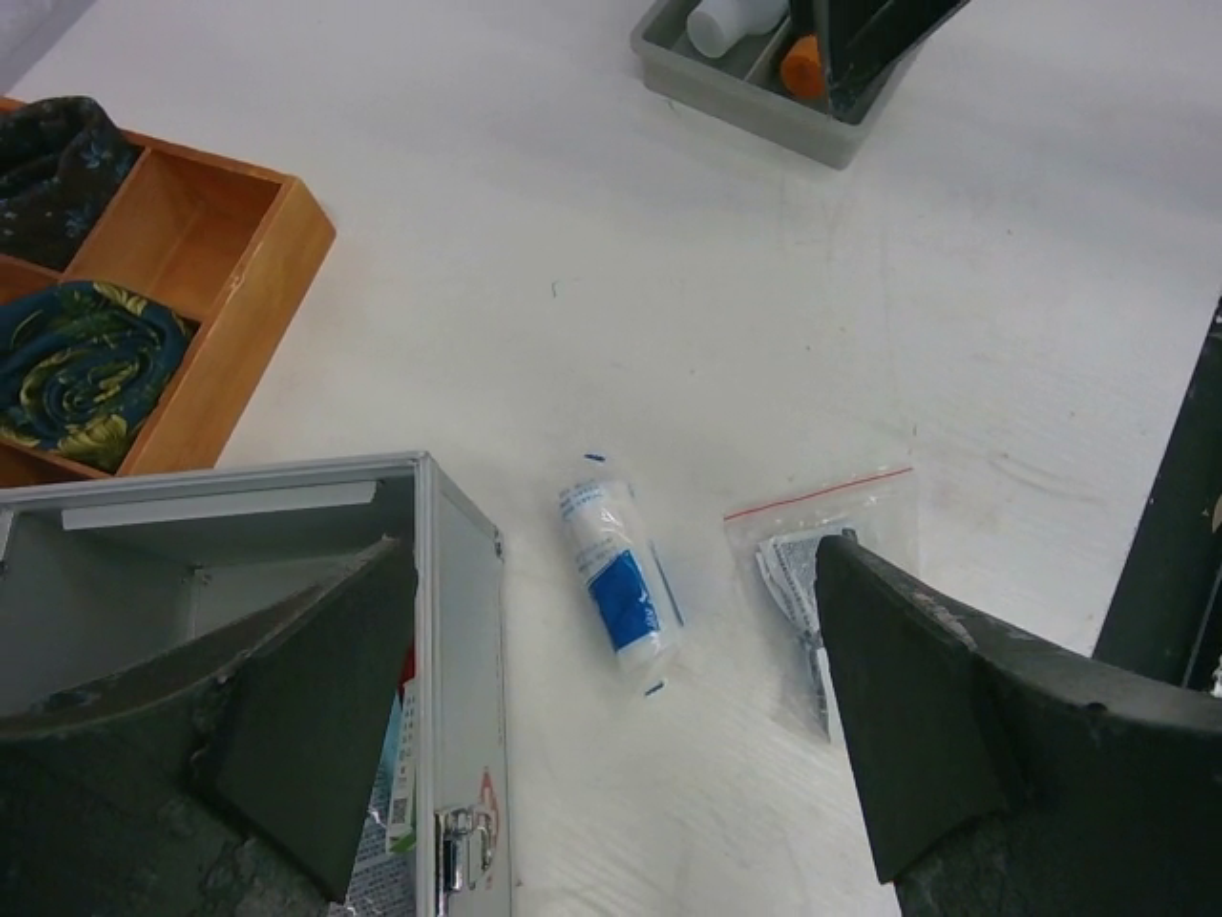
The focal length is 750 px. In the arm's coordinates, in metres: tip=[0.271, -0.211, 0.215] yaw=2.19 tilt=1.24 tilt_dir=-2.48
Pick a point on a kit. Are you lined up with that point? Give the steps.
Kit: pixel (468, 612)
Where the gripper would land if lowered straight down: (659, 646)
Error right in the image ≈ -0.070 m
Error up in the image ≈ 0.009 m
Image right, in the arm's axes = (cos(yaw), sin(yaw)) = (cos(2.19), sin(2.19)) = (-0.580, 0.814)
Image up, in the arm's axes = (-sin(yaw), cos(yaw)) = (-0.814, -0.580)
Move = error right × image right + error up × image up = -0.070 × (-0.580, 0.814) + 0.009 × (-0.814, -0.580) = (0.033, -0.062) m
Goal = tip + move = (0.271, -0.211) + (0.033, -0.062) = (0.304, -0.273) m
Distance to move = √(0.033² + (-0.062)²) = 0.070 m
Lined up (within 0.02 m)? 0.070 ≥ 0.02, so no
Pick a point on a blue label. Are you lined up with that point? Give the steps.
Blue label: pixel (615, 570)
Where the gripper would land if lowered straight down: (659, 646)
Error right in the image ≈ -0.018 m
Error up in the image ≈ 0.031 m
Image right, in the arm's axes = (cos(yaw), sin(yaw)) = (cos(2.19), sin(2.19)) = (-0.580, 0.814)
Image up, in the arm's axes = (-sin(yaw), cos(yaw)) = (-0.814, -0.580)
Move = error right × image right + error up × image up = -0.018 × (-0.580, 0.814) + 0.031 × (-0.814, -0.580) = (-0.015, -0.033) m
Goal = tip + move = (0.271, -0.211) + (-0.015, -0.033) = (0.256, -0.244) m
Distance to move = √((-0.015)² + (-0.033)²) = 0.036 m
Lined up (within 0.02 m)? 0.036 ≥ 0.02, so no
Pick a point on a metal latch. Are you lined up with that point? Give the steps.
Metal latch: pixel (455, 851)
Where the gripper would land if lowered straight down: (659, 646)
Error right in the image ≈ -0.056 m
Error up in the image ≈ -0.066 m
Image right, in the arm's axes = (cos(yaw), sin(yaw)) = (cos(2.19), sin(2.19)) = (-0.580, 0.814)
Image up, in the arm's axes = (-sin(yaw), cos(yaw)) = (-0.814, -0.580)
Move = error right × image right + error up × image up = -0.056 × (-0.580, 0.814) + (-0.066) × (-0.814, -0.580) = (0.086, -0.007) m
Goal = tip + move = (0.271, -0.211) + (0.086, -0.007) = (0.357, -0.218) m
Distance to move = √(0.086² + (-0.007)²) = 0.086 m
Lined up (within 0.02 m)? 0.086 ≥ 0.02, so no
